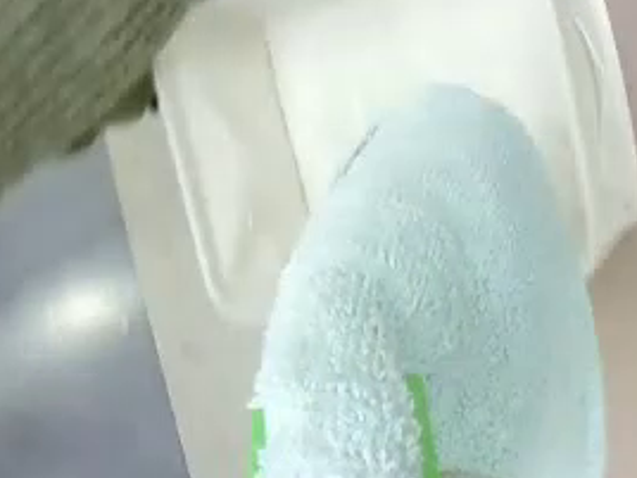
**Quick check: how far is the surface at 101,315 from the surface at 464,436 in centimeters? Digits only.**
210

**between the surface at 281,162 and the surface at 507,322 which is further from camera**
surface at 281,162

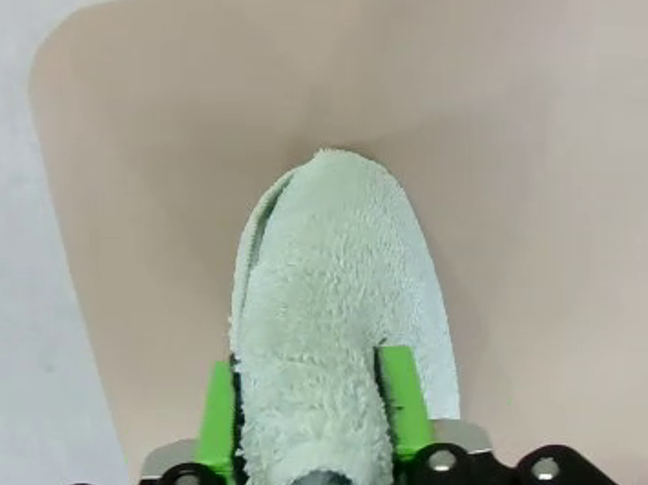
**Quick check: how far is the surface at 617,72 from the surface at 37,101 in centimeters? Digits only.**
27

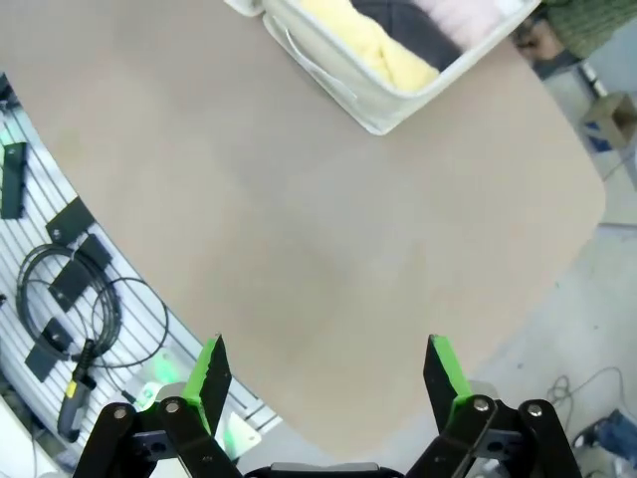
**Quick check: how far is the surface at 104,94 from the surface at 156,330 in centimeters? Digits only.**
39

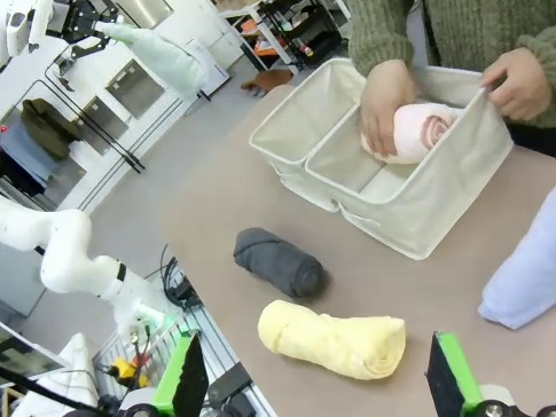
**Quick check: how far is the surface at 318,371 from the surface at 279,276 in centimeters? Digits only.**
17

